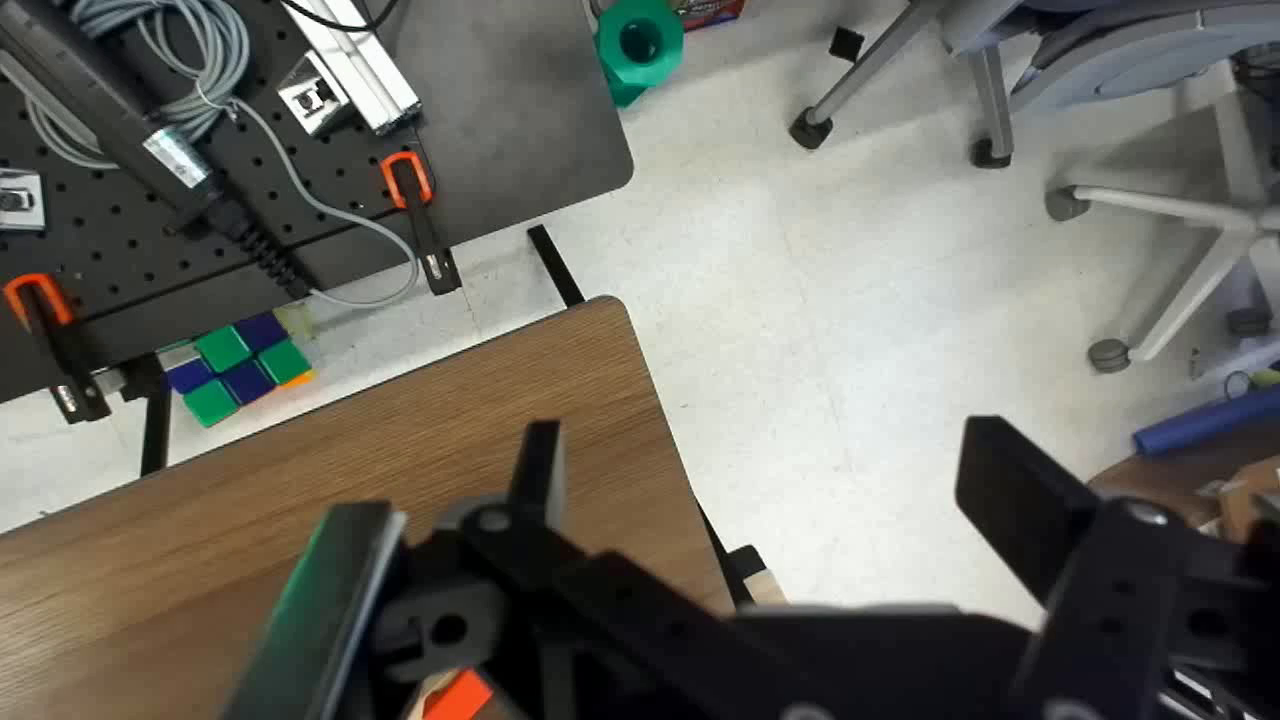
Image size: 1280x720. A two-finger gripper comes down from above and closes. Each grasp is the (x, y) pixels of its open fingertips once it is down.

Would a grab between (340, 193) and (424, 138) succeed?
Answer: No

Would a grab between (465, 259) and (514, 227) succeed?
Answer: No

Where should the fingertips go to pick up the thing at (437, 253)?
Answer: [[400, 230], [443, 217]]

